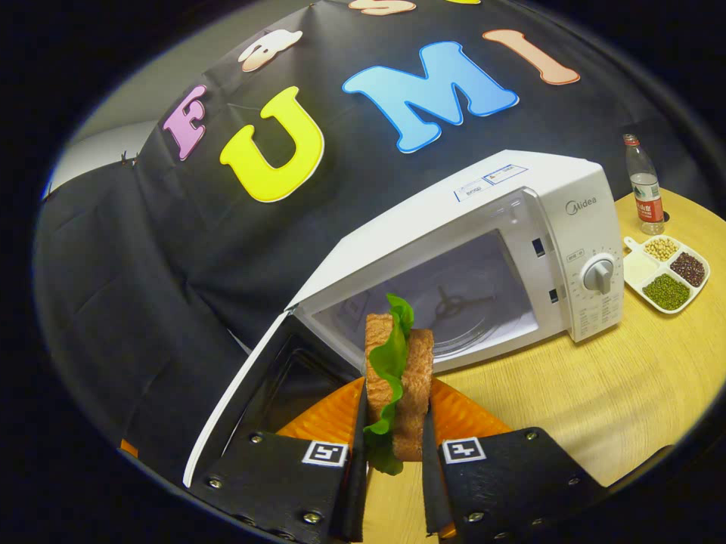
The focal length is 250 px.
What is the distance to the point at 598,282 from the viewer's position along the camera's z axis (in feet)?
0.499

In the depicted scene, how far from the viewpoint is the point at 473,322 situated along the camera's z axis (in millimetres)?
329

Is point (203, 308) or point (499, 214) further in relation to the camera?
point (203, 308)

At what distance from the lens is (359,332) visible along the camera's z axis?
15.05 inches

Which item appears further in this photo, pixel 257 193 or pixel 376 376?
pixel 257 193

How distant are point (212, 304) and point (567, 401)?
3.513ft

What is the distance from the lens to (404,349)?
11.8 centimetres

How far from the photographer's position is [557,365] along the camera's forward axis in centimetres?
21.0

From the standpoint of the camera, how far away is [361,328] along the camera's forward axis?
0.390 m

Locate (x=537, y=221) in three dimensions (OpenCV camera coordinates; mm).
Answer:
(153, -53, 170)

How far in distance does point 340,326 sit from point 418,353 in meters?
0.243

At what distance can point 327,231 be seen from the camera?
603mm

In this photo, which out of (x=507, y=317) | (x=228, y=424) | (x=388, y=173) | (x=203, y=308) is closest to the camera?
(x=228, y=424)

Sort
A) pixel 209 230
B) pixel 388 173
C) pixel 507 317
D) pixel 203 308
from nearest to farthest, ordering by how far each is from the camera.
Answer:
pixel 507 317 → pixel 388 173 → pixel 209 230 → pixel 203 308

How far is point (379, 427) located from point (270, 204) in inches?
25.16

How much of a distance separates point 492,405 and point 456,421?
0.223m

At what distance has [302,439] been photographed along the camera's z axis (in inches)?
2.57

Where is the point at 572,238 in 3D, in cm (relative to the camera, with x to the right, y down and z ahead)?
(17.6, -3.4, 14.8)

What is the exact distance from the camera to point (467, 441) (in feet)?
0.189

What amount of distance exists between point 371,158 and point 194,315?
0.925 metres

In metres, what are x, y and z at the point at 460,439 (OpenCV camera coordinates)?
(0.034, 0.072, 0.065)

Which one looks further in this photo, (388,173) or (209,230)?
(209,230)

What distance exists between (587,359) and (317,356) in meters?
0.356
